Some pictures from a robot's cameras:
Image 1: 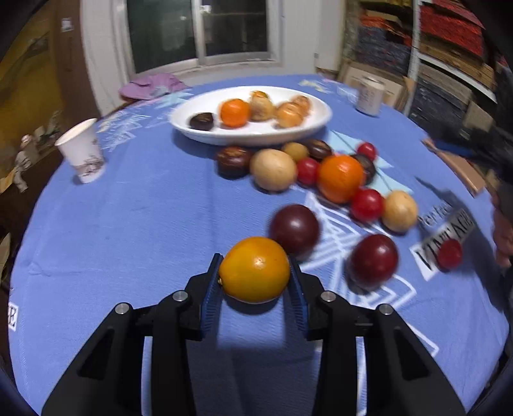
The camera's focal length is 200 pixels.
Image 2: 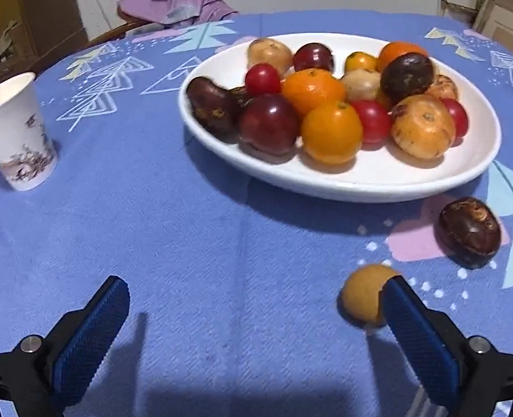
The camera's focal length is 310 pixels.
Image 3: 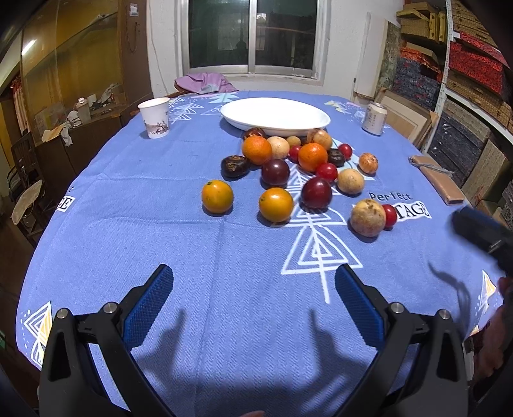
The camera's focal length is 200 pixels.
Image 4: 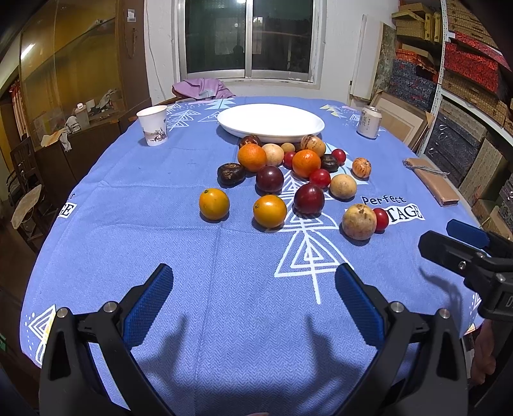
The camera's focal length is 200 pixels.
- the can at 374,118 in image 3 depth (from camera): 42.4 centimeters.
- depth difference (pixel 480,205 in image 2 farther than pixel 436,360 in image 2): 7.7 centimeters.
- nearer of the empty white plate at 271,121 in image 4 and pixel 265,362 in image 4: Pixel 265,362 in image 4.
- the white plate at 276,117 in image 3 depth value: 45.6 centimeters.
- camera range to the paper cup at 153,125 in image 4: 36.6 centimeters.
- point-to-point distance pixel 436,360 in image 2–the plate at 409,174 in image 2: 13.9 centimeters.
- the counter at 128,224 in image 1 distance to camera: 16.8 centimeters.
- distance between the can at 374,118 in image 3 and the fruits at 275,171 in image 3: 40.7 centimeters.
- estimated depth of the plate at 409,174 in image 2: 18.0 centimeters.
